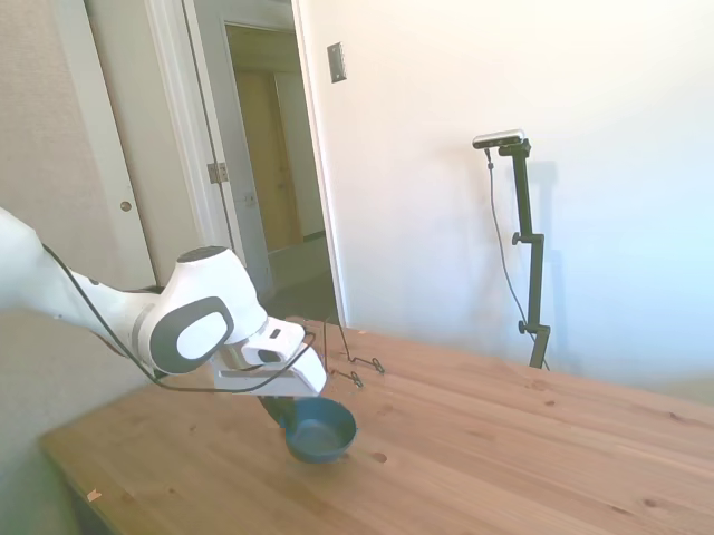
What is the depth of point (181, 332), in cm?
52.9
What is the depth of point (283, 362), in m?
0.625
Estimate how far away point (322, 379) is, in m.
0.661
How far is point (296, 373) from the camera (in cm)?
64.1
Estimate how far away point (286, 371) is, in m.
0.651
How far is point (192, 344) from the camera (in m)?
0.541
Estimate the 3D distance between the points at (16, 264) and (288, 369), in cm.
35.6
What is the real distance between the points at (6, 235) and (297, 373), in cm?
38.0
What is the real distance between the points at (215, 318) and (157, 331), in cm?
6.9
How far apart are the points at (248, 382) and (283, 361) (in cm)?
11.4
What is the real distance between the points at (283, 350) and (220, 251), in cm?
16.1
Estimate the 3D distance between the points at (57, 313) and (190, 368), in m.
0.171
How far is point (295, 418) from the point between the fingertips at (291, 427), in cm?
2.2
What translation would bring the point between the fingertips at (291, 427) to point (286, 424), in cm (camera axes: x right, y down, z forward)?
-0.7, -1.2, -1.8
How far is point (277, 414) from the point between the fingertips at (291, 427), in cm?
4.4
